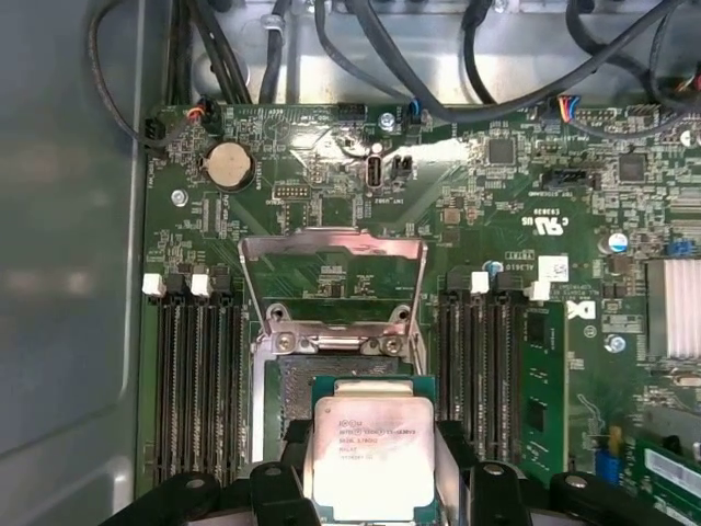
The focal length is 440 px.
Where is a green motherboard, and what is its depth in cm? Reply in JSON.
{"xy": [529, 202], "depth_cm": 19.4}
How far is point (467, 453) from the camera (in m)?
0.122
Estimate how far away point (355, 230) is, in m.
0.195
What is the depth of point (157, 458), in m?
0.190
